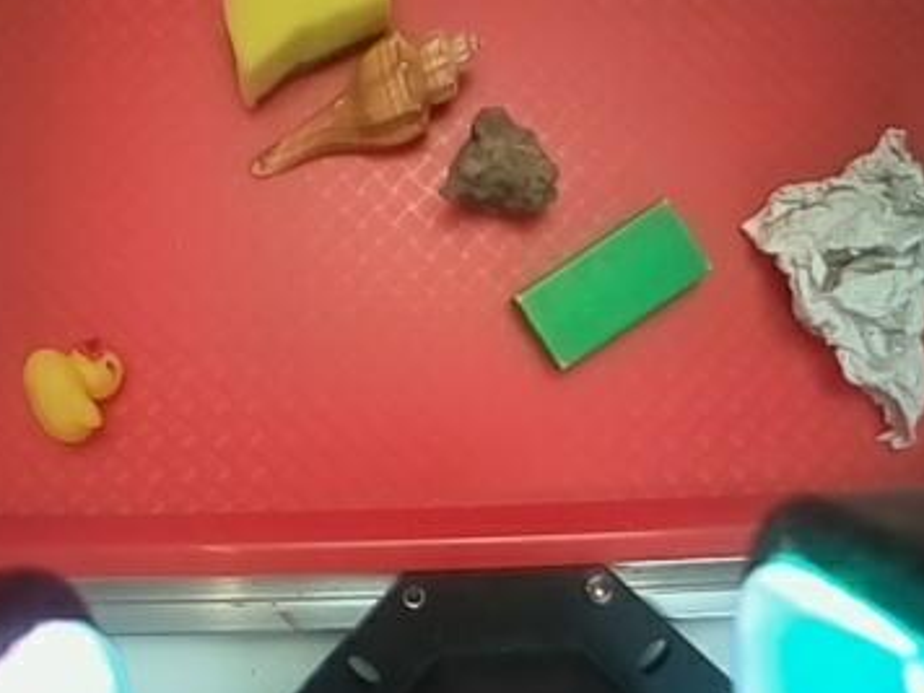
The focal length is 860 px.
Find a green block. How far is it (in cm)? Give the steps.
Position in the image: (611, 281)
Opposite edges: (535, 337), (691, 233)
Size in the image = sqrt((691 - 535)^2 + (337 - 233)^2) = 187 px
Real size: about 6.2 cm
Distance from the camera = focal length * real size / size in the image = 860 * 6.2 / 187 = 28.5 cm
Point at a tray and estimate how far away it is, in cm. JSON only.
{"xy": [426, 445], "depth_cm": 28.8}
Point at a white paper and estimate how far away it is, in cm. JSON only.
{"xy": [883, 266], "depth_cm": 27.1}
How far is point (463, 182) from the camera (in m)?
0.266
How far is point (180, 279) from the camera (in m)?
0.289
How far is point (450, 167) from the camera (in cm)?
26.8
